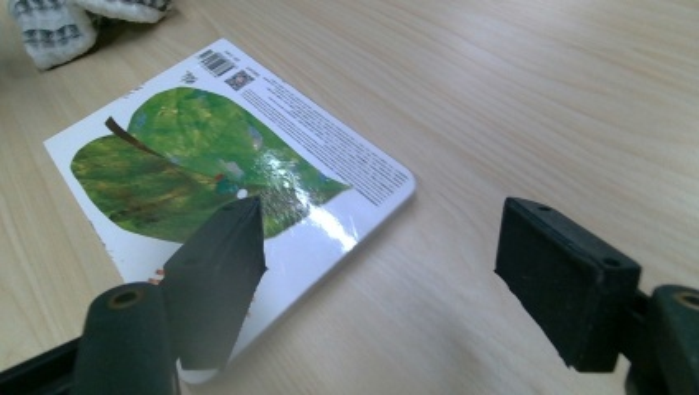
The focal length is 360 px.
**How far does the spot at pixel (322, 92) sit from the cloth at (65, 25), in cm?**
21.9cm

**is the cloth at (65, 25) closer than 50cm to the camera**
yep

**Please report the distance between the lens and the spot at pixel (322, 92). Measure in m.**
0.226m

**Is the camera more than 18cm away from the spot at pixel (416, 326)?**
nope

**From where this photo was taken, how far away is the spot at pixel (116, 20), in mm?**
307mm

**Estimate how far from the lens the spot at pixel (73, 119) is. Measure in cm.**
24.1cm

